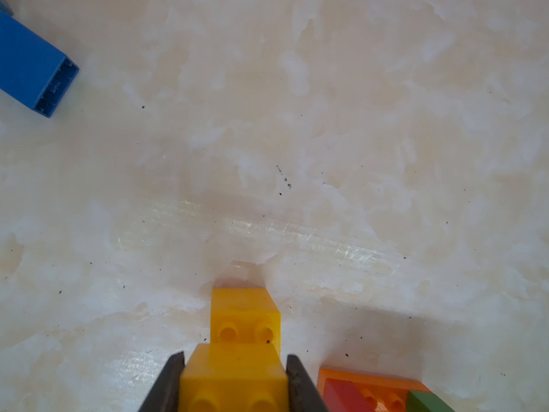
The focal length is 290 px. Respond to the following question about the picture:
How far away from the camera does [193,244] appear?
0.162 m

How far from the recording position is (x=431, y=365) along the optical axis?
19.2 centimetres

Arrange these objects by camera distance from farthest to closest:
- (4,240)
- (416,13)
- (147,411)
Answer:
(416,13) → (4,240) → (147,411)

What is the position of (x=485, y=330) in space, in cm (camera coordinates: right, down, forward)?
(12.6, 7.1, 19.8)

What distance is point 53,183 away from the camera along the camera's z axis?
146 mm

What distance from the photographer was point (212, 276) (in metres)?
0.164

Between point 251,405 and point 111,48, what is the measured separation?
17.4cm

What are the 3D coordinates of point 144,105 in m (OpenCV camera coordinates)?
(-0.074, -0.053, 0.155)

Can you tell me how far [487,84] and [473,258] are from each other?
0.325 ft

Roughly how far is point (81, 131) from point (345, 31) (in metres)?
0.163

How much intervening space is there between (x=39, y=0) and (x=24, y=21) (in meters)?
0.014

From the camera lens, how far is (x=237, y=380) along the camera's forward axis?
0.076 meters

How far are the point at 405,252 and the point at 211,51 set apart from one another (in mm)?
159

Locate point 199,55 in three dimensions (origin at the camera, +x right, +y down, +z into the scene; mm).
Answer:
(-44, -81, 161)

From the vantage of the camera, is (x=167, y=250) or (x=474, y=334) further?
(x=474, y=334)

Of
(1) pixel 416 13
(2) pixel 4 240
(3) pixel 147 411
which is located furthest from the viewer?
(1) pixel 416 13

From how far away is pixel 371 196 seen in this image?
0.599 feet

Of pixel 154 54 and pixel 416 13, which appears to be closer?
pixel 154 54

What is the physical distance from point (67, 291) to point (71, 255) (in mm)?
19

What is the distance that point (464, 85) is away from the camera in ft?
0.636

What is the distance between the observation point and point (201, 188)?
162mm

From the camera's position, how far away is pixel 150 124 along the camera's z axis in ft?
0.512

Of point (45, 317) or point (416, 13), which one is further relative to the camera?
point (416, 13)
